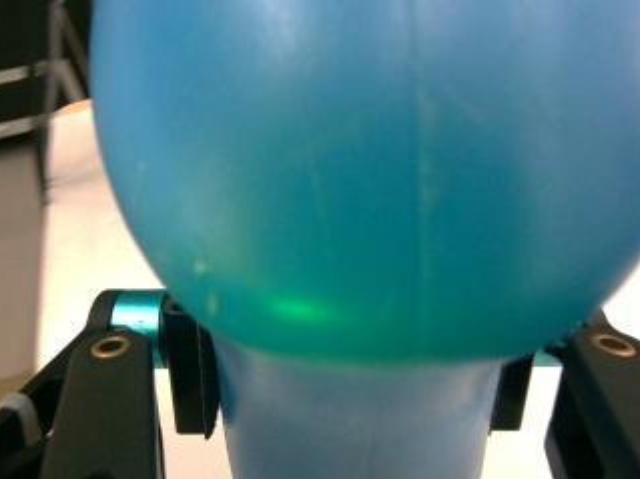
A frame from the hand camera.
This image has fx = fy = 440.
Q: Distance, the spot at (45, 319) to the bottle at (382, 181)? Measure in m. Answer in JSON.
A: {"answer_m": 0.330}
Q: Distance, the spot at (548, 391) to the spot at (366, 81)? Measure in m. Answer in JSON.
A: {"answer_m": 0.255}
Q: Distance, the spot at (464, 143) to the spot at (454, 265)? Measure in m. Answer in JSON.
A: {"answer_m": 0.013}
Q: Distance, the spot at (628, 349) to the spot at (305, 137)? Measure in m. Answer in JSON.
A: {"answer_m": 0.066}
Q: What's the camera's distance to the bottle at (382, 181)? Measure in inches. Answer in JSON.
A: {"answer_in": 1.8}
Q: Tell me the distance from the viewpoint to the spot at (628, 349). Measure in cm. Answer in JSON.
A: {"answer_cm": 7.4}
